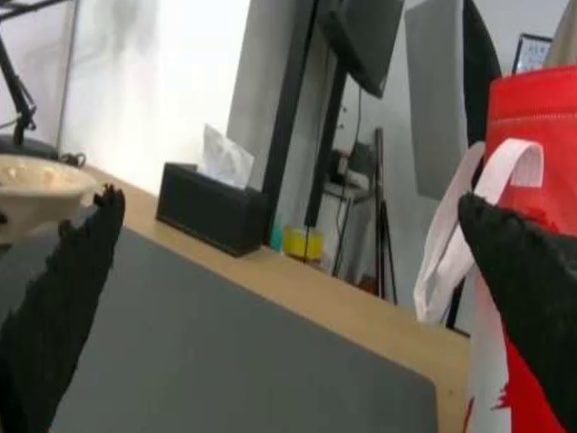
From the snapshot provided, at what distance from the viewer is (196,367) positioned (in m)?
0.425

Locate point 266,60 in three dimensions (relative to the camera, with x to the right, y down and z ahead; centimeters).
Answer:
(-5.9, -31.0, 106.7)

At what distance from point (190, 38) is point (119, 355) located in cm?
74.1

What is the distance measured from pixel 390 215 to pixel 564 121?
2.852 m

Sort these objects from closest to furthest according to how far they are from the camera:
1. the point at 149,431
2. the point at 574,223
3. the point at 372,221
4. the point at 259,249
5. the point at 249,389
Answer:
the point at 574,223
the point at 149,431
the point at 249,389
the point at 259,249
the point at 372,221

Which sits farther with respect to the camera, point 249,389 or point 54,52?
point 54,52

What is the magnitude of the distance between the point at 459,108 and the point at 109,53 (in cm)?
133.2

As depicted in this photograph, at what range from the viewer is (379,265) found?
2927 mm

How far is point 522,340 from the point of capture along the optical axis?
0.105m

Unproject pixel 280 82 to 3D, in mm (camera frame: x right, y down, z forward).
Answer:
(-25, -288, 1160)

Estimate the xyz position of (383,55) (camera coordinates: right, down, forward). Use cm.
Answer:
(33.7, -43.3, 146.8)

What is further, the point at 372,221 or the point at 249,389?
the point at 372,221

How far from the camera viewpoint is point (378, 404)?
485 mm

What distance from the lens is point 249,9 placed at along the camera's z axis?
0.943 m

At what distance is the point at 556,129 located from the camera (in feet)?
0.821

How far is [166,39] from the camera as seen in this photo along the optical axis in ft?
3.319

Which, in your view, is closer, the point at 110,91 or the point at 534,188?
the point at 534,188

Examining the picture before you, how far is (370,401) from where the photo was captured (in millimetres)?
487

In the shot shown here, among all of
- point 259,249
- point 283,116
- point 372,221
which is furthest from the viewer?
point 372,221

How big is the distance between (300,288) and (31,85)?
956 mm

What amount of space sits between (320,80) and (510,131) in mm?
1204

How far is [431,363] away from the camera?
0.632 m

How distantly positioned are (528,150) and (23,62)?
1318mm
